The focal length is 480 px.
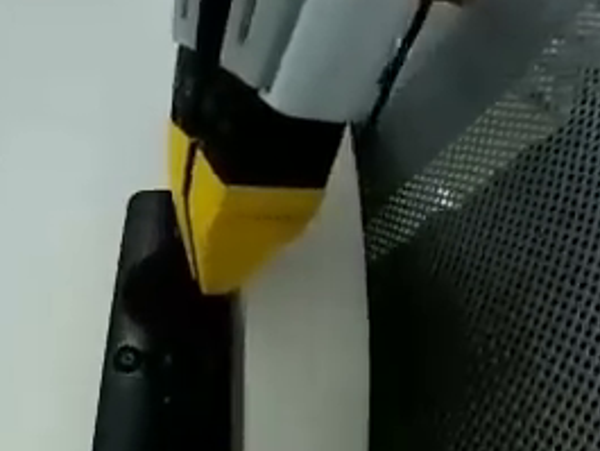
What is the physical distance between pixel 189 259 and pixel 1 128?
133 millimetres

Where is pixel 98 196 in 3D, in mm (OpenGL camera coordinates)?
(-80, 12, -180)

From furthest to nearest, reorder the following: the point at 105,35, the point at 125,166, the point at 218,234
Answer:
1. the point at 105,35
2. the point at 125,166
3. the point at 218,234

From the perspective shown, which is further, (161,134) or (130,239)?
(161,134)

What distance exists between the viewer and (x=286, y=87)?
0.085m

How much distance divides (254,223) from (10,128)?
0.157 m

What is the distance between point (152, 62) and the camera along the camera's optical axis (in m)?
0.250

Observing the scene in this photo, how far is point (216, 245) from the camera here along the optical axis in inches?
4.64

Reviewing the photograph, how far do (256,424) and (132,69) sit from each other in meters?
0.197

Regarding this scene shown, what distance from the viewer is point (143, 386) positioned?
4.64 inches

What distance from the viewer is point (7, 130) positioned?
0.194 metres

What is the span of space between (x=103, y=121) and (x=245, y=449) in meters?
0.161

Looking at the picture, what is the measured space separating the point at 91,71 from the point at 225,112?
176 millimetres

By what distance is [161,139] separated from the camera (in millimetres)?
209

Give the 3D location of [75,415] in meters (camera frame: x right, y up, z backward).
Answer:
(-0.065, -0.058, -0.124)

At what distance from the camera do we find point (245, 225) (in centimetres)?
11.3

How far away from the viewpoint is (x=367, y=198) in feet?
0.719

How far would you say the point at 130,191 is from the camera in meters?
0.185

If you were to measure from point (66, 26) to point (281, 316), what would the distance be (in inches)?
9.41

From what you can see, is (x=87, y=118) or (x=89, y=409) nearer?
(x=89, y=409)

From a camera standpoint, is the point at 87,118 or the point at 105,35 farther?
the point at 105,35

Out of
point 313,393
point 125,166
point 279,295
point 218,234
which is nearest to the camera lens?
point 218,234

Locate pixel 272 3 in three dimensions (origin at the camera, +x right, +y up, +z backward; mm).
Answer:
(-3, 39, -79)
